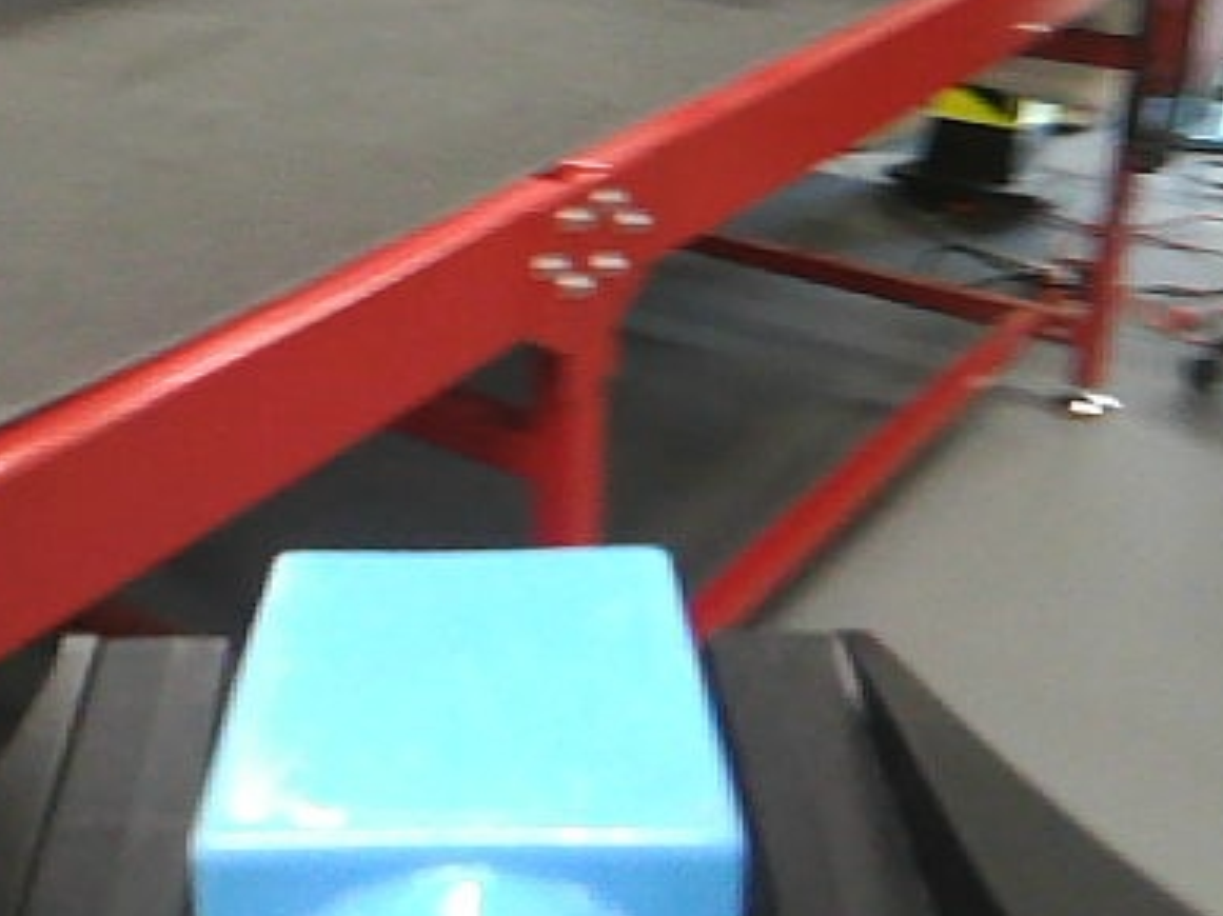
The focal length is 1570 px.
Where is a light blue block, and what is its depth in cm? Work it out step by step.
Position in the image: (469, 788)
Endpoints: (191, 840), (747, 840)
Size in the image = 747 - 191 = 556 px
Real size ~ 3.2 cm
Depth = focal length * real size / size in the image = 1570 * 3.2 / 556 = 9.0 cm
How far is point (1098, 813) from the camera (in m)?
1.940
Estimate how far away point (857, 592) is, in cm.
238.9
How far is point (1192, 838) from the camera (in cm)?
190.3
